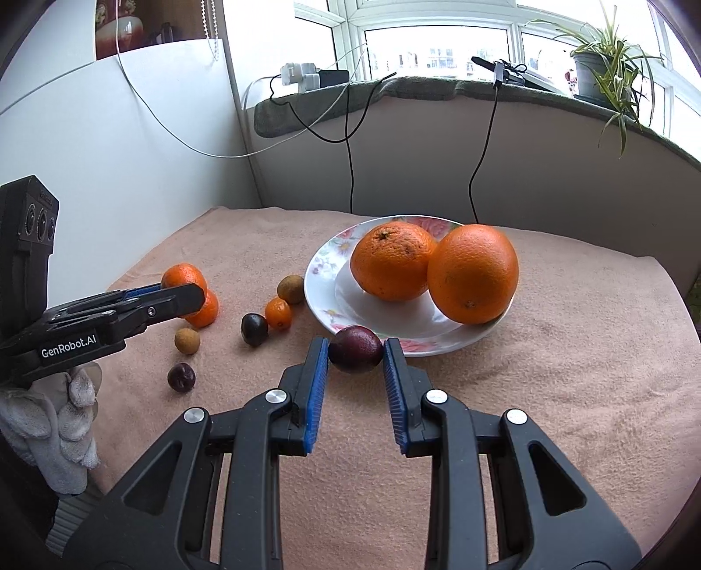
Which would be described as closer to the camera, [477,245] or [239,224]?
[477,245]

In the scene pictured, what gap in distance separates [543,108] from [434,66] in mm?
867

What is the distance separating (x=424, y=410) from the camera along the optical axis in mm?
75

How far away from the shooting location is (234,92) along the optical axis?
467 millimetres

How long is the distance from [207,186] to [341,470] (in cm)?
55.5

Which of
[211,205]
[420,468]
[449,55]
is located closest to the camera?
[420,468]

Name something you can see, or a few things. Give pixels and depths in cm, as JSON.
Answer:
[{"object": "dark plum", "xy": [356, 355], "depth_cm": 11.4}, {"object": "kumquat", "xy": [278, 314], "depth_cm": 22.1}, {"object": "brown fruit", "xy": [292, 290], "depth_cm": 24.0}, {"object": "flowered plate", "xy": [324, 272], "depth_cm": 24.4}]

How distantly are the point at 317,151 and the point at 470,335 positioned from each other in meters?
0.461

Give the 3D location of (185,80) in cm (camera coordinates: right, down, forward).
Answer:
(-32.7, -38.4, 34.6)

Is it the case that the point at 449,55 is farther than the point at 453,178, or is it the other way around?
the point at 449,55

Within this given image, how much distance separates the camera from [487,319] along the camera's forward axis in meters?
0.153

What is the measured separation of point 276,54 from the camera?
52.5 cm

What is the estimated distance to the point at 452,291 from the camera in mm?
154

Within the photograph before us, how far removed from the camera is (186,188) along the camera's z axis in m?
0.437

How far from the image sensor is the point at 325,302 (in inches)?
8.40

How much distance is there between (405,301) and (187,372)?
0.617ft

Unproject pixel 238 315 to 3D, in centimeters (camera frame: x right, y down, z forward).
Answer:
(-11.3, 3.9, 25.0)

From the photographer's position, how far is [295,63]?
413mm
